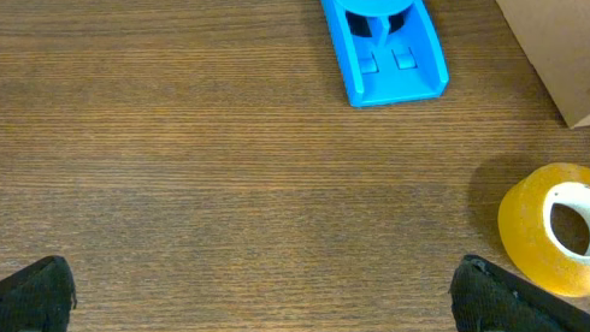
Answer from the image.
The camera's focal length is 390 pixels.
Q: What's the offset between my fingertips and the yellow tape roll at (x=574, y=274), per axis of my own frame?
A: right 12.7 centimetres, down 4.9 centimetres, forward 4.7 centimetres
